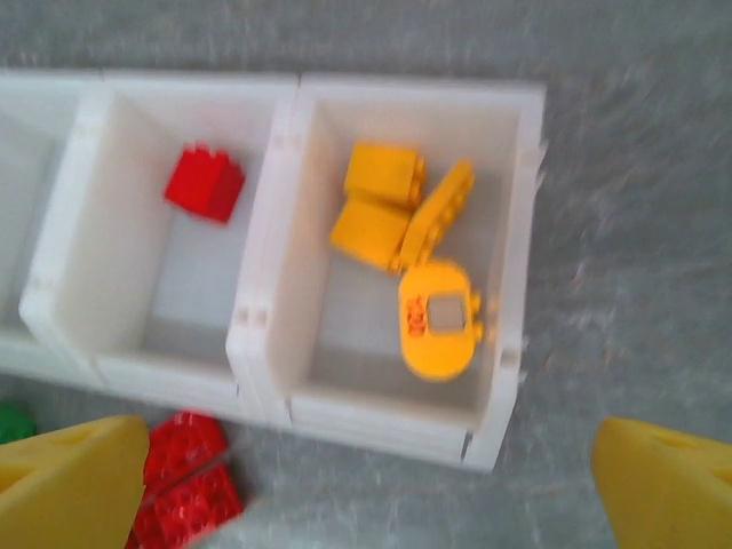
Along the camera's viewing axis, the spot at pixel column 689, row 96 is 27 centimetres out.
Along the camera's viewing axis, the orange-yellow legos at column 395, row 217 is 25 centimetres out.
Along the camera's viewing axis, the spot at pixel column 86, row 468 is 7 centimetres out.
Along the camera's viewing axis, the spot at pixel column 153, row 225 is 29 centimetres out.
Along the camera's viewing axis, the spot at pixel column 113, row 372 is 26 centimetres out.
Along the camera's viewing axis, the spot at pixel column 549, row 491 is 24 centimetres out.
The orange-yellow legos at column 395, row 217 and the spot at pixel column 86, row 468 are 20 centimetres apart.
